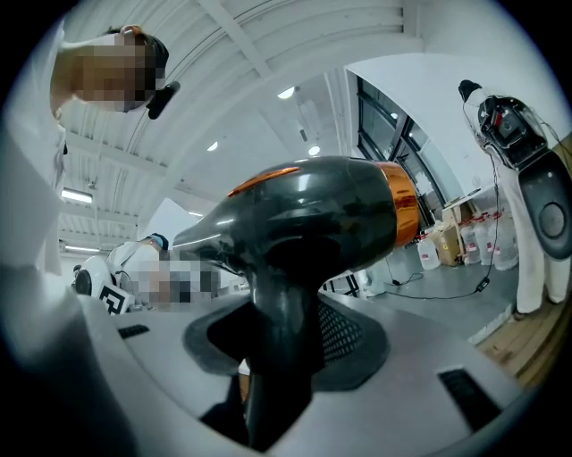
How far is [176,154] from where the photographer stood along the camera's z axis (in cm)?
133.5

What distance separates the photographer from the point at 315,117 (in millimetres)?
4125

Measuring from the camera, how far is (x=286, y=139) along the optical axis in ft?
16.913

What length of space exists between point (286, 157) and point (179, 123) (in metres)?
5.718

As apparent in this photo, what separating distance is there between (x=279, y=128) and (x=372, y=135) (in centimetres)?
344.2

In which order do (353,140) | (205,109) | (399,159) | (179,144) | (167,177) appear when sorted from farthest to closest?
1. (353,140)
2. (399,159)
3. (167,177)
4. (179,144)
5. (205,109)

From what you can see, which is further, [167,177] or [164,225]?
[164,225]

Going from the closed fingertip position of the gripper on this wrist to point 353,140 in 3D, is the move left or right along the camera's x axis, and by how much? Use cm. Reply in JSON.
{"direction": "right", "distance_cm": 274.2}

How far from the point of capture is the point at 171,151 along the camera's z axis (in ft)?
4.166

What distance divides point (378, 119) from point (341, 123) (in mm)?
1514

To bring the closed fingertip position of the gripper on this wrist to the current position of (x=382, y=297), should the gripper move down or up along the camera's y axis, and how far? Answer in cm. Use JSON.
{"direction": "down", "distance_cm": 91.3}

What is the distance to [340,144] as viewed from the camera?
4967mm

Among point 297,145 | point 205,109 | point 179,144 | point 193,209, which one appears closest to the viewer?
point 205,109

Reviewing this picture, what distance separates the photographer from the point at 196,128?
113.6 centimetres

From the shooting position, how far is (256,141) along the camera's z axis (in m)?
4.897

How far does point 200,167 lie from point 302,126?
4535 mm

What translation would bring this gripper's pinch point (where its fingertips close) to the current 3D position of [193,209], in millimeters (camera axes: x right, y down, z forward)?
(-5627, -795, 6946)

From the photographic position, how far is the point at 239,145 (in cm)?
481.1

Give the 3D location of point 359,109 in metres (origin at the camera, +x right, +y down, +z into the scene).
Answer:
(2.379, -3.663, 3.211)

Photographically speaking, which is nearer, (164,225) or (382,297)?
(382,297)

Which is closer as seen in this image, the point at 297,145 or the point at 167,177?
the point at 167,177

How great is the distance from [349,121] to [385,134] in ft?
4.868

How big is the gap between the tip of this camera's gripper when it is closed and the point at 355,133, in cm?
603.0

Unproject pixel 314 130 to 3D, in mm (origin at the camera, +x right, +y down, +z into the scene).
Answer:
(1107, -3664, 4678)

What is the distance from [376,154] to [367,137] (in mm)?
741

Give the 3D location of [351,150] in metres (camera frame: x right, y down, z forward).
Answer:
(2.958, -3.244, 5.262)

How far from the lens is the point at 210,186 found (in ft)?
20.164
